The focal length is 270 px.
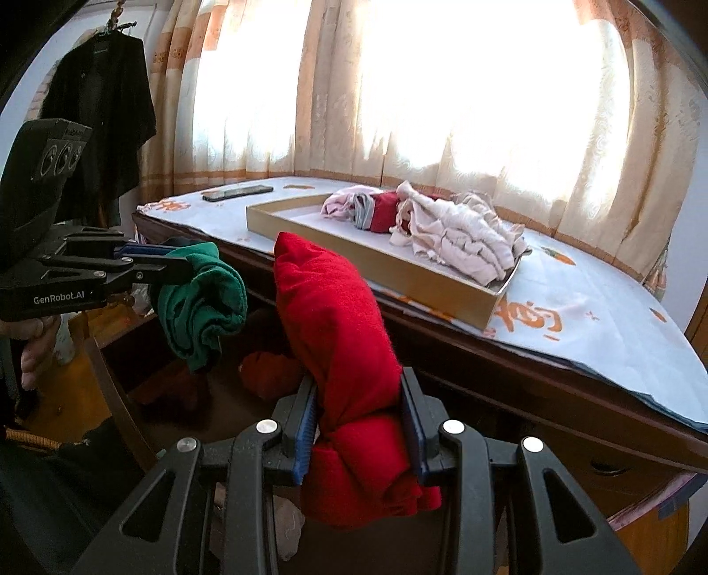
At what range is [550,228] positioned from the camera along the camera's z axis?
1.757ft

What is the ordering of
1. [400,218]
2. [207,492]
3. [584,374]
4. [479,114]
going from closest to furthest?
[207,492], [584,374], [400,218], [479,114]

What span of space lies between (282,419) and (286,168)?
0.936 metres

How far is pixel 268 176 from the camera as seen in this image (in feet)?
2.829

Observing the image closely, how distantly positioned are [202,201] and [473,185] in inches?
24.75

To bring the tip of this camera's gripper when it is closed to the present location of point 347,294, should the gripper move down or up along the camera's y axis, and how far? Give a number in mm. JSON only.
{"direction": "up", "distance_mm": 40}

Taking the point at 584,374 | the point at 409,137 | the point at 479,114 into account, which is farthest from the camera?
the point at 409,137

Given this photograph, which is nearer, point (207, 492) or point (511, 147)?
point (207, 492)

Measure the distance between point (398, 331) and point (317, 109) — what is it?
2.576ft

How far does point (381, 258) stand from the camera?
0.205 m

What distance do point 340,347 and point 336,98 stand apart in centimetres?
80.9

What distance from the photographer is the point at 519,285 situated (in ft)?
0.839

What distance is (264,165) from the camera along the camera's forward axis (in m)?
0.831

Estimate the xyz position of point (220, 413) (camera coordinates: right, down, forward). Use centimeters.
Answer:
(-15.0, 12.0, 25.5)

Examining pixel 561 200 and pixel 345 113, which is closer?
pixel 561 200

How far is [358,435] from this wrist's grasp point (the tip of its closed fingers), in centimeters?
4.7

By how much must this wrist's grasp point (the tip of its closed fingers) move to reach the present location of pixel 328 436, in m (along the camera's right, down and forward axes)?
(-0.011, 0.009, -0.044)

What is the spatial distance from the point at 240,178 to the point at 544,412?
1088 mm

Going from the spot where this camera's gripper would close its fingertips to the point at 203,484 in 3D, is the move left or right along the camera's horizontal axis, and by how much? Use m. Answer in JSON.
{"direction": "left", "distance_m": 0.046}

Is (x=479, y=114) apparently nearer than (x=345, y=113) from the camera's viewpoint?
Yes

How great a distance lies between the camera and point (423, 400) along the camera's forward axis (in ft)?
0.280

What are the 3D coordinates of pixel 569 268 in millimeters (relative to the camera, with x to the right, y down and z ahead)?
(345, -59, 340)

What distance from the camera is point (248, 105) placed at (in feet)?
2.360

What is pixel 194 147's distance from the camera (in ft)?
3.163

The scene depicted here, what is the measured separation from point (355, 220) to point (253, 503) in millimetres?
339

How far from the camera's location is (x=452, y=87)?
473 millimetres

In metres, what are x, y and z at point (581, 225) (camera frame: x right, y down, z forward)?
(0.543, -0.192, 0.472)
